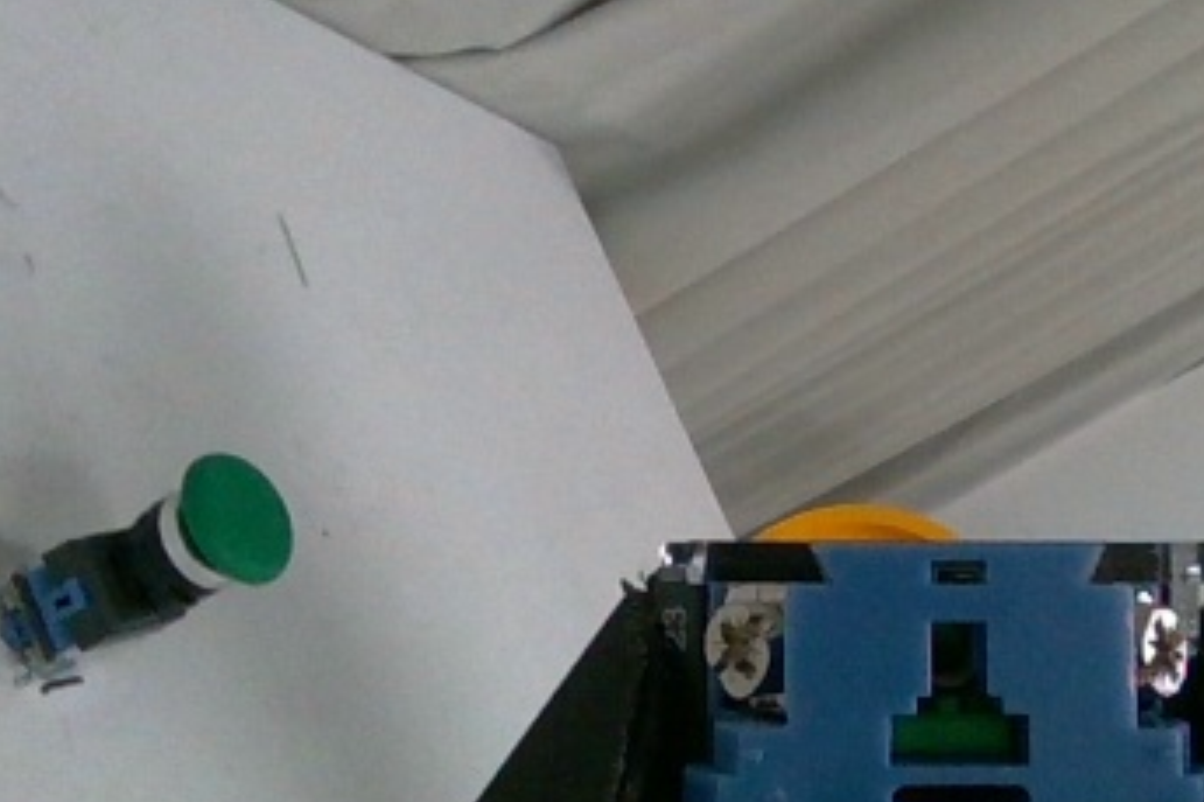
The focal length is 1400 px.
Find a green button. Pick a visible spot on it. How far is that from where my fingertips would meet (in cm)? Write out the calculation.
Where the fingertips would meet: at (901, 601), depth ~ 10.2 cm
Green button: at (236, 523), depth ~ 36.9 cm
Forward = object depth - fingertip depth = 36.9 - 10.2 = 26.7 cm
Right of the fingertips ~ -15.3 cm
Down from the fingertips ~ 3.6 cm
Distance = sqrt(forward**2 + right**2 + down**2) = sqrt(26.7**2 + (-15.3)**2 + 3.6**2) = 31.0 cm
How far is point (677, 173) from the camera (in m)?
1.000
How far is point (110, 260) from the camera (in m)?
0.493
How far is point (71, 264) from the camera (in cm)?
47.3
